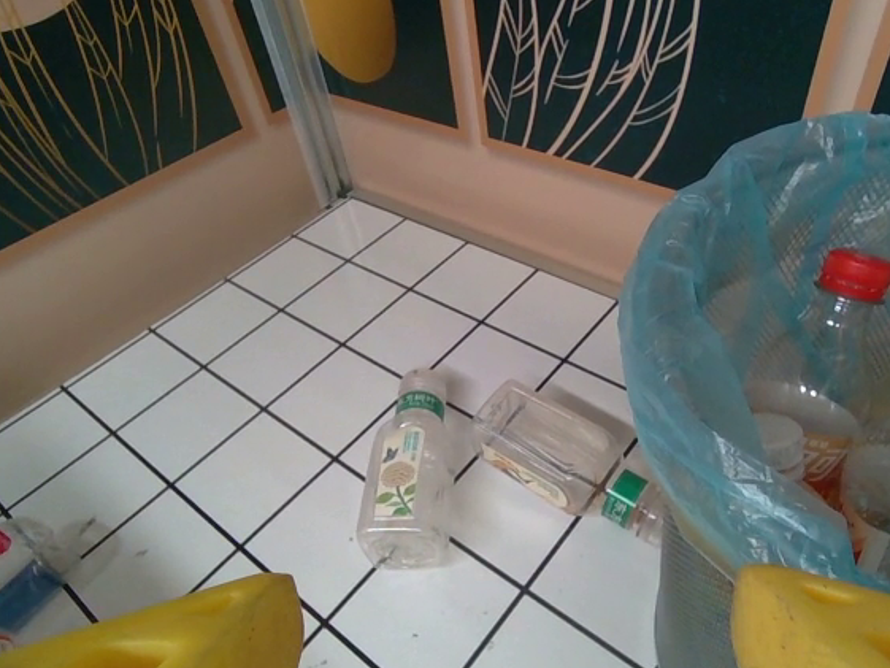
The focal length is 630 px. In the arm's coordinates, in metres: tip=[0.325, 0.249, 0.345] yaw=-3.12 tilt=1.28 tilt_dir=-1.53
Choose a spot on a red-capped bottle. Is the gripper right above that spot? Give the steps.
Red-capped bottle: pixel (841, 335)
Where the gripper would land: below the picture
Gap right in the picture: about 0.161 m
Gap up in the picture: about 0.197 m
Picture right, in the arm's axes = (cos(yaw), sin(yaw)) = (cos(-3.12), sin(-3.12)) = (-1.000, -0.022)
Picture up, in the arm's axes = (-sin(yaw), cos(yaw)) = (0.022, -1.000)
Move = gap right * picture right + gap up * picture up = 0.161 * (-1.000, -0.022) + 0.197 * (0.022, -1.000) = (-0.157, -0.201) m
Goal = tip + move = (0.325, 0.249) + (-0.157, -0.201) = (0.168, 0.048) m
Length of the move = sqrt((-0.157)^2 + (-0.201)^2) = 0.255 m
Lined up (within 0.02 m)? 0.255 >= 0.02, so no
